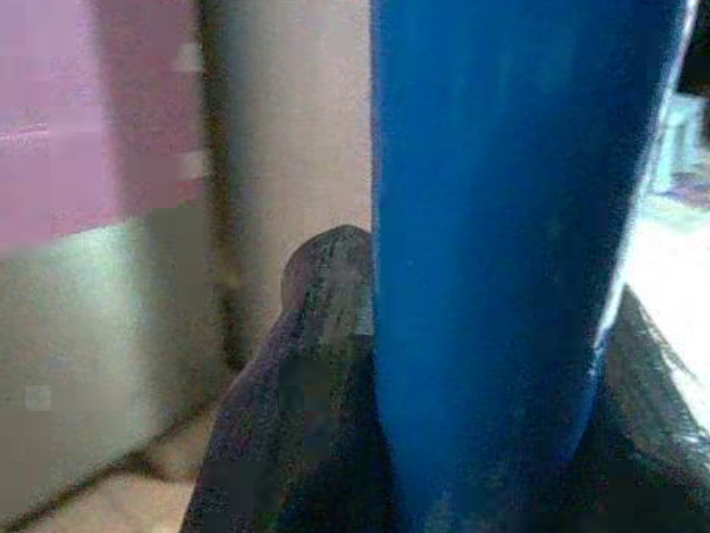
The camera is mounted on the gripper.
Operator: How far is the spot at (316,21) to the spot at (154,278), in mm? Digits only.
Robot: 401
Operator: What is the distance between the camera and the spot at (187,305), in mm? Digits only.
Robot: 954
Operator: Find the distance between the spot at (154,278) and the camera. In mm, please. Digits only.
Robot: 895
